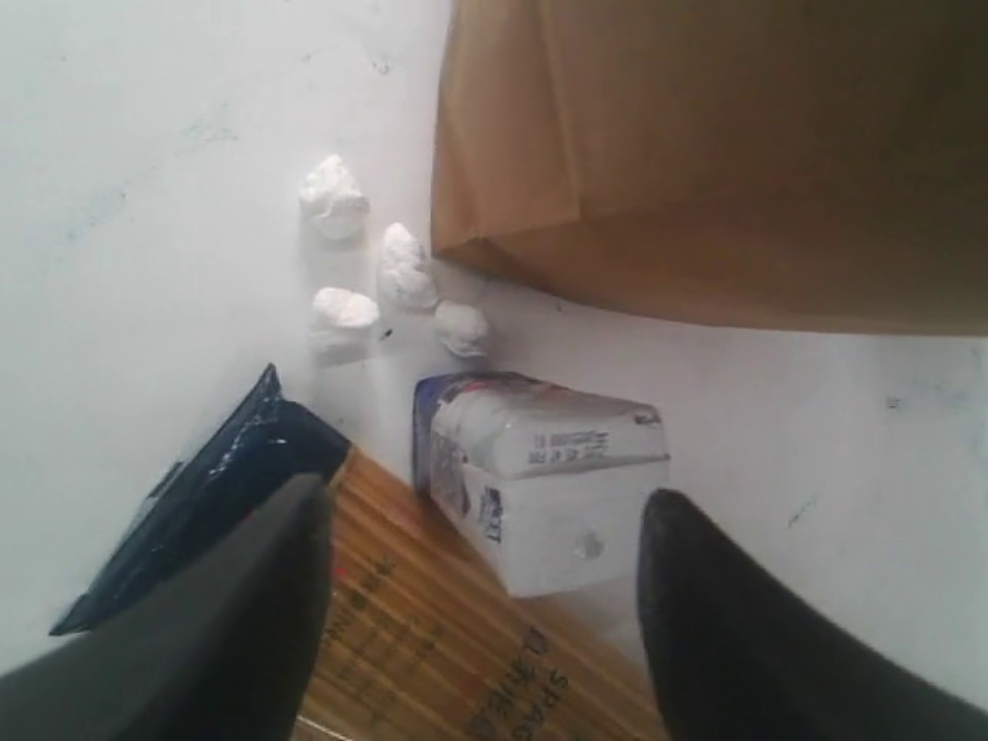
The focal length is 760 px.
**Question:** Would you need to slide right to line up with the carton seen at [539, 477]? (Y/N)
**Answer:** Y.

**Question:** Looking at the image, does the spaghetti packet seen at [448, 650] sit to the right of the end effector? (Y/N)
**Answer:** N.

**Question:** How far should the fingers shift up or down, in the wrist frame, to be in line with the spaghetti packet seen at [448, 650] (cm)? Tell me briefly.
**Answer:** Around 11 centimetres down, I think.

